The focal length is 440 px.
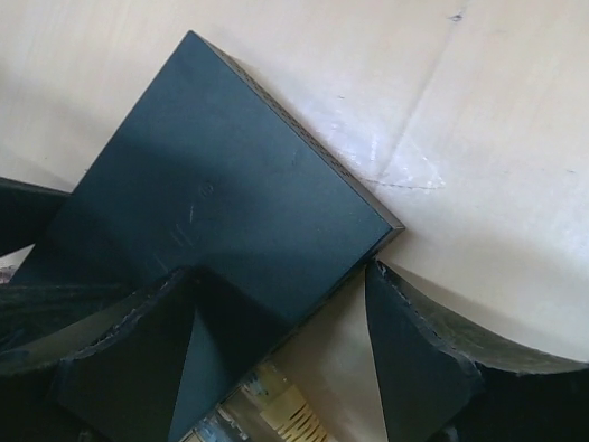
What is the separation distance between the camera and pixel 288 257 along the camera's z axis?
139 millimetres

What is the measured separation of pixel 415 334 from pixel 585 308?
0.075 metres

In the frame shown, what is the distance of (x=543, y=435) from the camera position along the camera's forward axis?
0.050m

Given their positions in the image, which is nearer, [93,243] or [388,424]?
[388,424]

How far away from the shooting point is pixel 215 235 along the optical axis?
14.8 cm

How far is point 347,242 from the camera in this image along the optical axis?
13.1 cm

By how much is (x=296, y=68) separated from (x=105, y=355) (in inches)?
4.94

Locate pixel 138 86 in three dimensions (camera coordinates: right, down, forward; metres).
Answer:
(-0.070, -0.061, 0.198)

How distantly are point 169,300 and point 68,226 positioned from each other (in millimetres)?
80

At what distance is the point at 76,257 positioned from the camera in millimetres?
172

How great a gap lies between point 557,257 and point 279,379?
9.9 centimetres

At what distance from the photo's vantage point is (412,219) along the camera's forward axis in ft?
0.494

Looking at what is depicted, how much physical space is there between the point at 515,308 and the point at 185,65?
13.5cm

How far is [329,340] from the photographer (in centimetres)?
16.1

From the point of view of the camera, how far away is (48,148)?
0.220 meters

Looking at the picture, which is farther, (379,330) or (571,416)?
(379,330)

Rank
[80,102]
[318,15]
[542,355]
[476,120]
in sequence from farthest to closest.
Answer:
[80,102] → [318,15] → [476,120] → [542,355]

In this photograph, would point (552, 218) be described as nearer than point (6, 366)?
No

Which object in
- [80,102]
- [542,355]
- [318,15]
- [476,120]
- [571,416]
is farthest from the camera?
[80,102]

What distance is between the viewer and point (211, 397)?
0.151 m

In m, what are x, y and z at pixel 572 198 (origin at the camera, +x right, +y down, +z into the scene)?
(0.084, -0.007, 0.132)

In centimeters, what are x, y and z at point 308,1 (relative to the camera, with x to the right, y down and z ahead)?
(0.5, -8.3, 16.7)

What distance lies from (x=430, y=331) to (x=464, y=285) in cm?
6.3
